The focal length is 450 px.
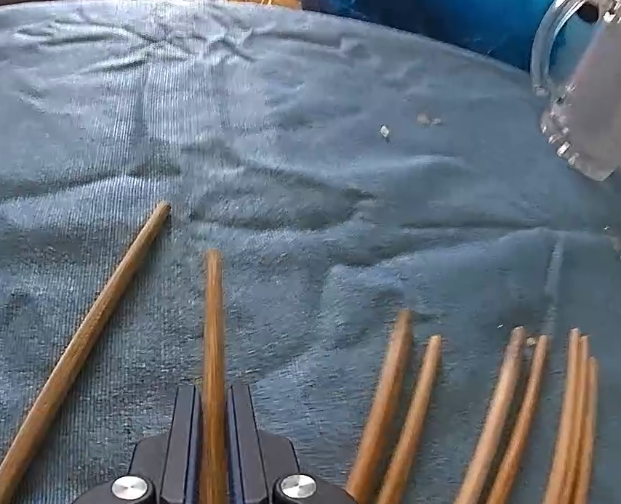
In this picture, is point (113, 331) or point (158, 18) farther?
point (158, 18)

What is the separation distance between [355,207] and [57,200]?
0.130 metres

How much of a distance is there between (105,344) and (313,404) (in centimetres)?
7.3

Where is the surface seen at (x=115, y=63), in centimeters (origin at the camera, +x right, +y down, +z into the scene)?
(-10.7, -11.2, 22.4)

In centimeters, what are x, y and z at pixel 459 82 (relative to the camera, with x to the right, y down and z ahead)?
(12.3, -13.3, 32.4)

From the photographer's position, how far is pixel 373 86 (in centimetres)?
27.7

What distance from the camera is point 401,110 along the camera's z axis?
0.269 meters

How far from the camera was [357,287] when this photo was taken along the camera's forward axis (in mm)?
178

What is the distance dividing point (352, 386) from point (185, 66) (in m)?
0.195

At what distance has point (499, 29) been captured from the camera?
464 millimetres

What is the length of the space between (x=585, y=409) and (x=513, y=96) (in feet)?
0.895

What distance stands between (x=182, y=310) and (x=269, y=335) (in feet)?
0.105

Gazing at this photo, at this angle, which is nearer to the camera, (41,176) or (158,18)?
(41,176)

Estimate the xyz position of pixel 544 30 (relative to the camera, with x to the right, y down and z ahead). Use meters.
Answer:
(0.185, -0.165, 0.274)

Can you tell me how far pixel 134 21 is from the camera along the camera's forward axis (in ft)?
0.838

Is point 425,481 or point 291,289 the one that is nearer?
point 425,481

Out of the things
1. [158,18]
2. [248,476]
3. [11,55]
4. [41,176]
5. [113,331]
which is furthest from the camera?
[158,18]

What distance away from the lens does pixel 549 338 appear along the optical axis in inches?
7.80

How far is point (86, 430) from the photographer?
4.59 inches

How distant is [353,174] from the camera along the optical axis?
0.709 feet

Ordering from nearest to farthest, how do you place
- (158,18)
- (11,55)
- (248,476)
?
(248,476) < (11,55) < (158,18)

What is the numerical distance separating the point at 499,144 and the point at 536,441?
0.650 feet

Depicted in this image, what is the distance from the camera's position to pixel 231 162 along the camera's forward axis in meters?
0.199
